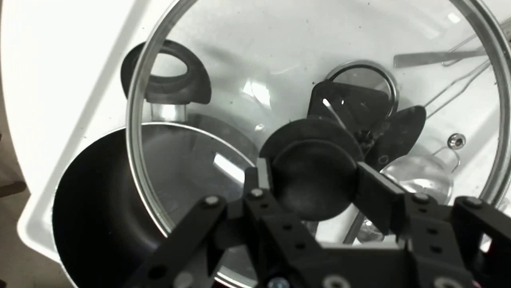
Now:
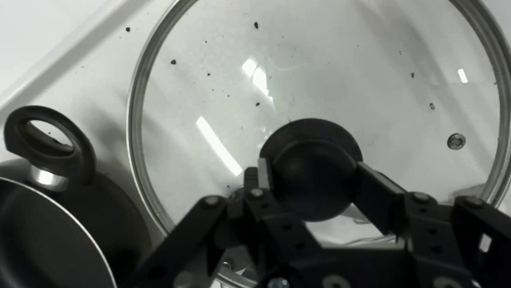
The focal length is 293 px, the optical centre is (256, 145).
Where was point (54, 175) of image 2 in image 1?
[174, 106]
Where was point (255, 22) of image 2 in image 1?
out of view
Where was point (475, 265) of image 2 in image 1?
on the gripper
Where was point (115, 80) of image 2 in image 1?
[177, 28]
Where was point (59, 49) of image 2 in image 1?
[118, 20]
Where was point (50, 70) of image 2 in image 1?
[118, 44]
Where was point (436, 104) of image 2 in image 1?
out of view
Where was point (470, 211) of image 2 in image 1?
on the gripper
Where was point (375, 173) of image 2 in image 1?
on the gripper
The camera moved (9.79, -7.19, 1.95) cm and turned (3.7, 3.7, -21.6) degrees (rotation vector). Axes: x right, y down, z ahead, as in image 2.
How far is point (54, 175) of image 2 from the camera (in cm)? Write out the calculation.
In image 1: (174, 106)
Lens distortion: small
Corrected for the turn = (174, 106) rotated by (-3.7, -3.7, 21.6) degrees = (171, 93)
Shift in x = 171 − 54 = 117 px
Pixels from centre = 171 − 256 = -85 px
Depth = (focal length × move right − pixels from centre × move ahead) / shift = (293 × 9.79 − (-85) × 1.95) / 117 = (2868.47 − (-165.75)) / 117 = 3034.22 / 117 = 25.9 cm
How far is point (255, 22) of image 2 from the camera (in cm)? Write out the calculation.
In image 1: out of view, so can't triangulate
Depth by eye ≈ 30.7 cm
